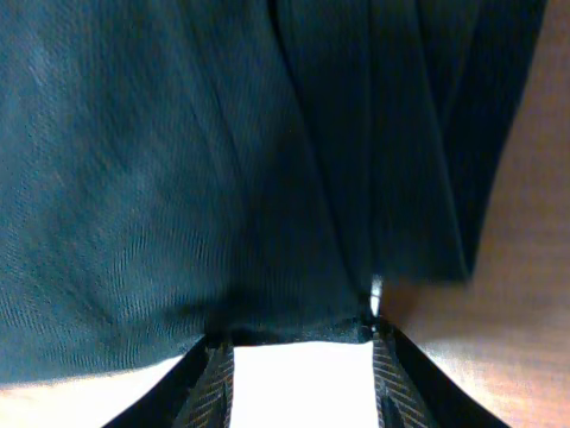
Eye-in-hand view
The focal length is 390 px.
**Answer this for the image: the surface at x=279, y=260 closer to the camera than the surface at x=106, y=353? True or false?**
true

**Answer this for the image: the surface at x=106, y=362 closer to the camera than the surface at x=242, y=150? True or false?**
false

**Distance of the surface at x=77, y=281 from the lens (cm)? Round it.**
11 centimeters

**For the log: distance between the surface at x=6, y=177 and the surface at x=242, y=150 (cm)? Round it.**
6 centimeters

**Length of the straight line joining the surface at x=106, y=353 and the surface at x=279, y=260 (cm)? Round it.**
6 centimeters

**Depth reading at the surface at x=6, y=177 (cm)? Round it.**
10 centimeters

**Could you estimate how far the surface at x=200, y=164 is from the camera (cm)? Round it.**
9 centimeters

